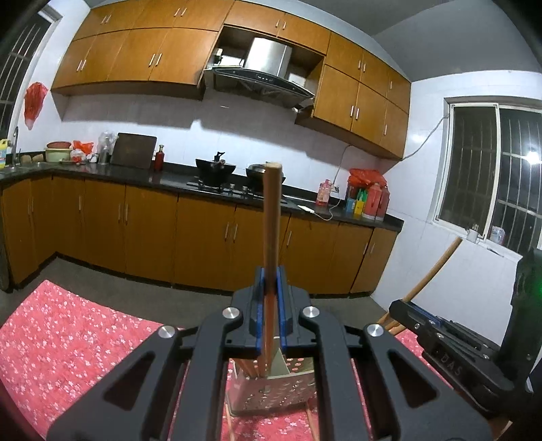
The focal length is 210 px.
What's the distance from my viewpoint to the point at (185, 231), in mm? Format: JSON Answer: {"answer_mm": 1287}
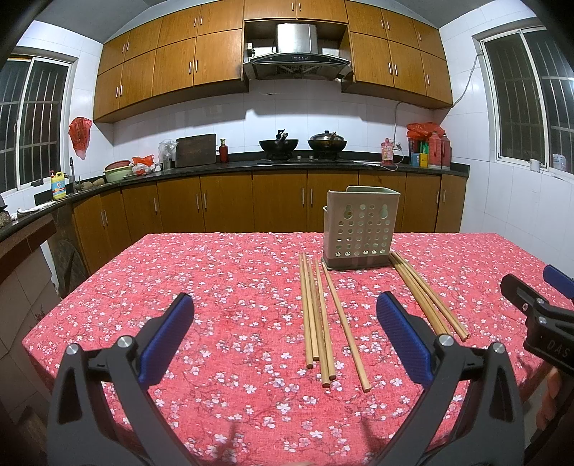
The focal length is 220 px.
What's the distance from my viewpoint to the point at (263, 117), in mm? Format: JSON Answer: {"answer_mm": 1849}
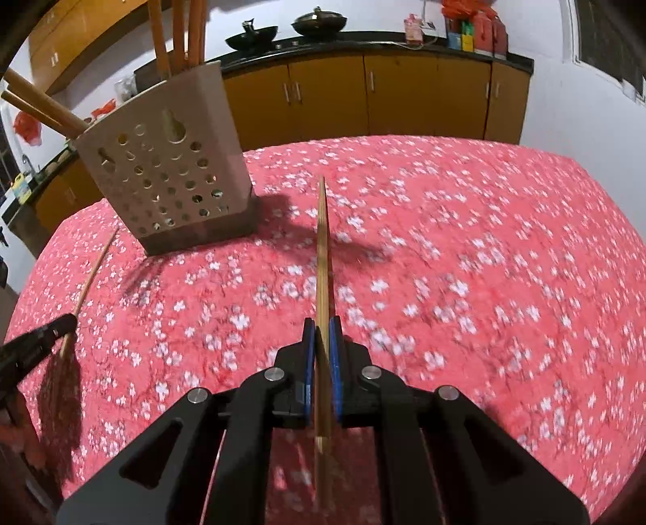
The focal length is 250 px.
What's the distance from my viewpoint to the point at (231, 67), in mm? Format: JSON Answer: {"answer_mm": 895}
